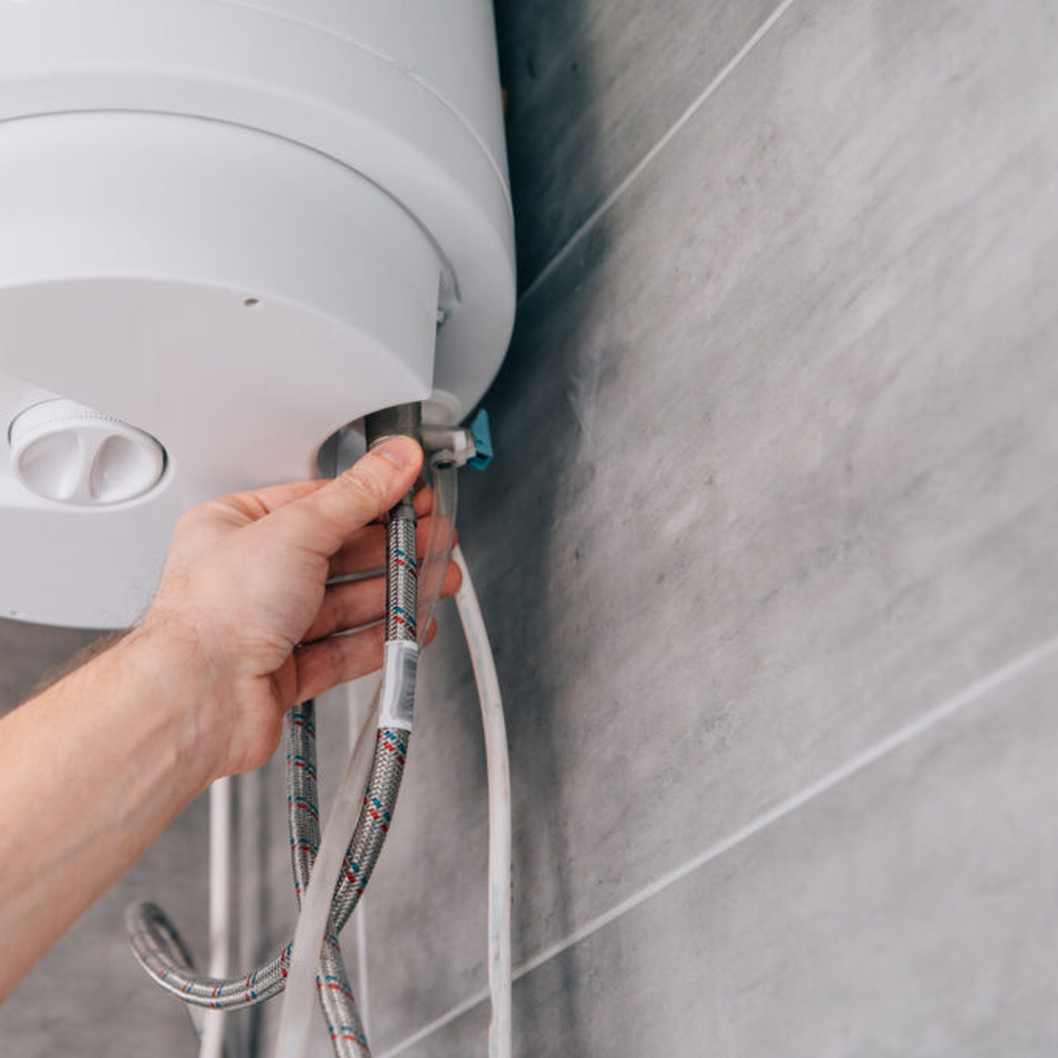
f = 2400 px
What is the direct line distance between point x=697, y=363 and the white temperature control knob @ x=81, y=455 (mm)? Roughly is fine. 253 millimeters or so.
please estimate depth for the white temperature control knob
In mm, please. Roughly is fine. The camera is 990 millimeters from the white temperature control knob.
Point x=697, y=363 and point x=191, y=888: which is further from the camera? That's point x=191, y=888.
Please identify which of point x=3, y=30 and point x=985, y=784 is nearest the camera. Looks like point x=985, y=784.
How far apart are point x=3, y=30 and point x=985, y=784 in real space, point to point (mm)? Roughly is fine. Best guess: 445 millimeters.
